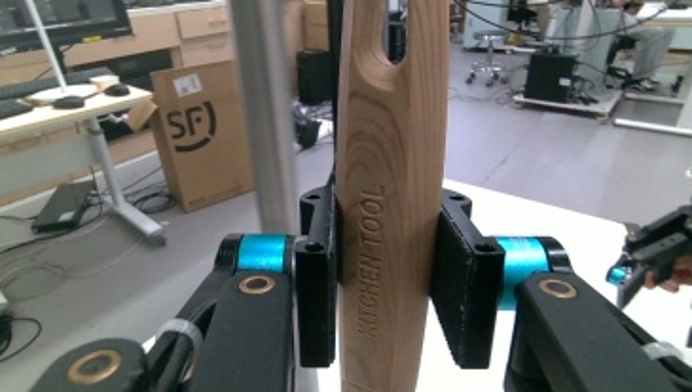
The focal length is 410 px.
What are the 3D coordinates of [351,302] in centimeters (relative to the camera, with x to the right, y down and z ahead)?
(0.1, 2.7, 10.2)

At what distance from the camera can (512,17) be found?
4.848m

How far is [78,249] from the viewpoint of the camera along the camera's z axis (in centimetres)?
166.8

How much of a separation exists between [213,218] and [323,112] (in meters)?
1.369

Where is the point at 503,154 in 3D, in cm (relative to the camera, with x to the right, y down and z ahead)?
(95.1, -25.2, 249.6)

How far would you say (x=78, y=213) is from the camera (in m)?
1.835

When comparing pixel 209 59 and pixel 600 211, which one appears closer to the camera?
pixel 600 211

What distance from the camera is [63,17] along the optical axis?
147.1 centimetres

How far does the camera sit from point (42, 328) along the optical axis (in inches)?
50.55

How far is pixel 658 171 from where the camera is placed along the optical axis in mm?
2253

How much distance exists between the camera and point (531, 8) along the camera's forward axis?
15.866 ft

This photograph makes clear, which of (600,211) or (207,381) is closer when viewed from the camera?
(207,381)

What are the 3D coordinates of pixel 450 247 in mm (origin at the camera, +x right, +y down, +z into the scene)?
(22, 11, 87)

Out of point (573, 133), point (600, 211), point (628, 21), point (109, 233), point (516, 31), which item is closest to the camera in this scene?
point (109, 233)

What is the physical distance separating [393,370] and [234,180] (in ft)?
6.578

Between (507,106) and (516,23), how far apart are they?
2.192 meters

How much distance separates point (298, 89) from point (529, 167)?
1898mm

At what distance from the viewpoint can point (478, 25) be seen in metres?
4.890

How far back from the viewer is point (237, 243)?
0.089 m

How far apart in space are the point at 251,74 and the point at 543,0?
545.0cm

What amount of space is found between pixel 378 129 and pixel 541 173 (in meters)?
2.413

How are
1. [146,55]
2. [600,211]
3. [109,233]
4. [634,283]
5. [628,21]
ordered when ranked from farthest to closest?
[628,21]
[146,55]
[600,211]
[109,233]
[634,283]

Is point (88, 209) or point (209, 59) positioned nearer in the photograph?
point (88, 209)
